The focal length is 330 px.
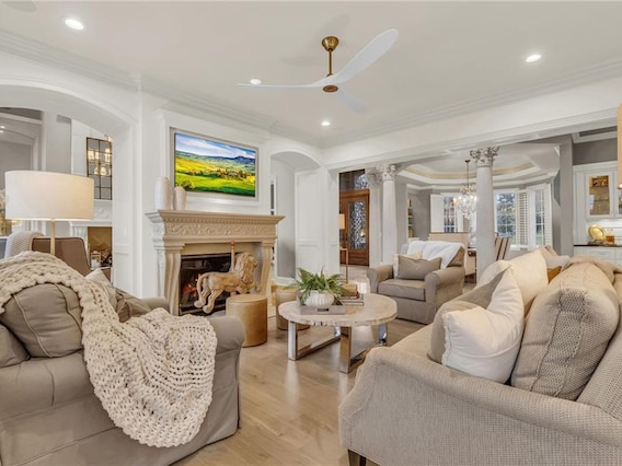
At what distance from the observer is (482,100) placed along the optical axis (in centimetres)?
399

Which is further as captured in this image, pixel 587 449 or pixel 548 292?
pixel 548 292

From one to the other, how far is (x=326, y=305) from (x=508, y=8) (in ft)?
8.42

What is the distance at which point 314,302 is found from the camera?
256 cm

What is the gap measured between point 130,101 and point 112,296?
2.68 meters

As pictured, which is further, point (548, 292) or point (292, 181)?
point (292, 181)

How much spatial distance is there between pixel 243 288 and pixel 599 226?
5.84m

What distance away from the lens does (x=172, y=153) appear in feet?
12.4

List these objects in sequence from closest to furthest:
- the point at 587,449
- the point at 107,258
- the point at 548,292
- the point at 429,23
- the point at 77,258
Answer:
the point at 587,449 → the point at 548,292 → the point at 429,23 → the point at 77,258 → the point at 107,258

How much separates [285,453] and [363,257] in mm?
9034

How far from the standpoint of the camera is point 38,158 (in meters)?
6.32

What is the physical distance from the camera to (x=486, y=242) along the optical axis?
5.32 m

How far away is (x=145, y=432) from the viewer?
52.8 inches

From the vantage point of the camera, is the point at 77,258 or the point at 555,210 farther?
the point at 555,210

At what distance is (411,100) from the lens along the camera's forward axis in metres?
4.06

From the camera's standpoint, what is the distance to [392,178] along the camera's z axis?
6593 mm

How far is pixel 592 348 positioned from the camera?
3.19 feet

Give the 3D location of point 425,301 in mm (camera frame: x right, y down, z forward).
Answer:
(1293, 773, 3699)

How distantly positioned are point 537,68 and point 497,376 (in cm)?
344

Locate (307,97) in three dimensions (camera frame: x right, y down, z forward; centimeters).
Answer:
(-5, -164, 397)

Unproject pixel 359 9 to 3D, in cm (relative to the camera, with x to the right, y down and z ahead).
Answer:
(36, -163, 239)

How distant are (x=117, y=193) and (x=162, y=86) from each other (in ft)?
4.27

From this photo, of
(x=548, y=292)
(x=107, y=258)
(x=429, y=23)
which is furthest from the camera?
(x=107, y=258)
